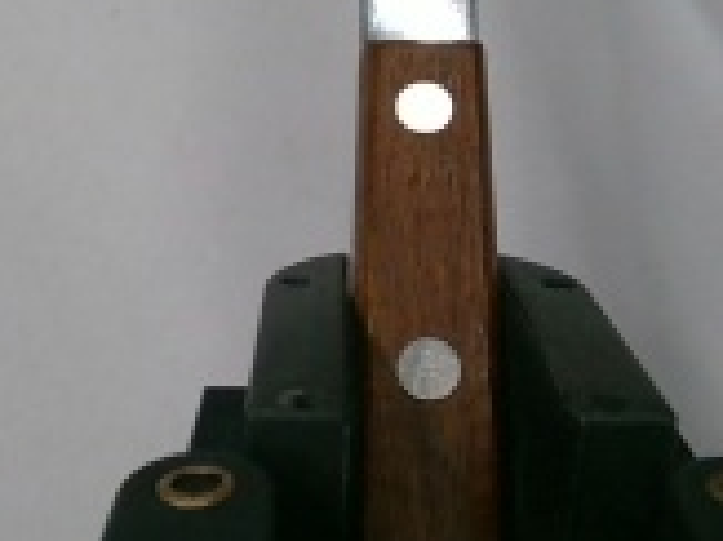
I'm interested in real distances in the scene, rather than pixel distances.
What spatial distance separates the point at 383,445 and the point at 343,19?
123 millimetres

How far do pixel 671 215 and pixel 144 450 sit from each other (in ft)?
0.316

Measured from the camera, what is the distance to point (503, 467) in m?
0.075

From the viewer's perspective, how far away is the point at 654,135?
0.555 ft

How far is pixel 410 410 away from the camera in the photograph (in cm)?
7.6

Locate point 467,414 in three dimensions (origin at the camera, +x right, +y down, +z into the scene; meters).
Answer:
(0.008, 0.011, 0.076)

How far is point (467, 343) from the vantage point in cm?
7.8

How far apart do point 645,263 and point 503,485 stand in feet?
0.313

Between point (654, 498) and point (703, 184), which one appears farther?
point (703, 184)

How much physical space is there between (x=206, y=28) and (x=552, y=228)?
0.249 ft

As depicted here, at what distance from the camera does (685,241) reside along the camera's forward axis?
6.39 inches

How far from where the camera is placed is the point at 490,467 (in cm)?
7.5

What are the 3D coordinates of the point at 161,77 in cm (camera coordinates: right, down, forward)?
(-3.8, -3.7, 18.2)

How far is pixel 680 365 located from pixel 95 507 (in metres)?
0.097

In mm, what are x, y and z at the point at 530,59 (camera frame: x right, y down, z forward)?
(30, -38, 176)

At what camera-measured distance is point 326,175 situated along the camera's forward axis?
0.172m

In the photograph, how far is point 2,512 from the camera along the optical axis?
6.15 inches

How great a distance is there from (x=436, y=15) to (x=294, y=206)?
83 mm

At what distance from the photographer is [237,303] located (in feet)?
0.542
